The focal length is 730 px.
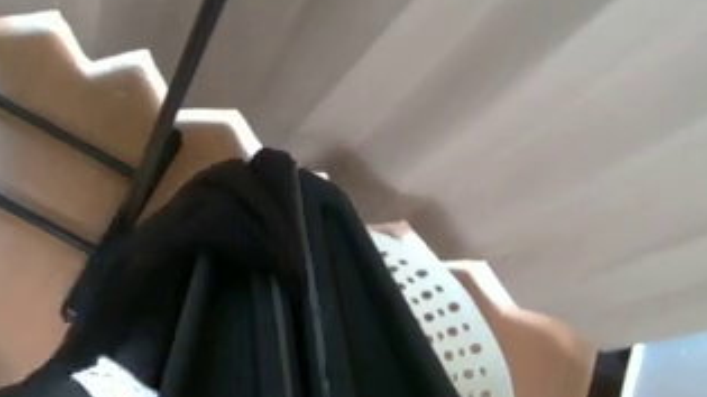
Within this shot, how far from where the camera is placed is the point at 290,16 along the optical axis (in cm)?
114.3

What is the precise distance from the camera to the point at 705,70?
0.91m

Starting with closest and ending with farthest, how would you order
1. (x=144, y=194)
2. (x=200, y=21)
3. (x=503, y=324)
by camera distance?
(x=200, y=21) → (x=144, y=194) → (x=503, y=324)

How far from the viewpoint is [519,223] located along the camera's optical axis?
1.32 meters

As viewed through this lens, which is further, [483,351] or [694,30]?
[483,351]

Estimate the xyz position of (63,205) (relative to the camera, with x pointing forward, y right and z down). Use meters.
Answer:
(1.247, -0.521, 0.012)

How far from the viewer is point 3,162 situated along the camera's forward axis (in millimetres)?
1225

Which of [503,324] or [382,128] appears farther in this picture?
[503,324]

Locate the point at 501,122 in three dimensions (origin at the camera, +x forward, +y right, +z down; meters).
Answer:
(1.103, 0.206, -0.108)

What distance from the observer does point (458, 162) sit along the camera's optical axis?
1227 mm

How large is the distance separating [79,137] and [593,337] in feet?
3.65

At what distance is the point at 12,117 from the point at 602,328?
48.19 inches

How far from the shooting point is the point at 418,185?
1337 mm

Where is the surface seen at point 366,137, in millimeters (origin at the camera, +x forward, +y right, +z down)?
(1310, 18, -105)

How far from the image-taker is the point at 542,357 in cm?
159.0

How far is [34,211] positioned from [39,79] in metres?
0.27

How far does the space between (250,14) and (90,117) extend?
0.41 metres

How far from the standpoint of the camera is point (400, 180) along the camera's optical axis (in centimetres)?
132.2

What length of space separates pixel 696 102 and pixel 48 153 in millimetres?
1013

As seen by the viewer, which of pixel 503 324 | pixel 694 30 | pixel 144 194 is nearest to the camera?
pixel 694 30

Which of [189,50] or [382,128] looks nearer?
[189,50]

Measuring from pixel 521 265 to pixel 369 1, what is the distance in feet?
2.19

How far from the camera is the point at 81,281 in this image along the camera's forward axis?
1.18m
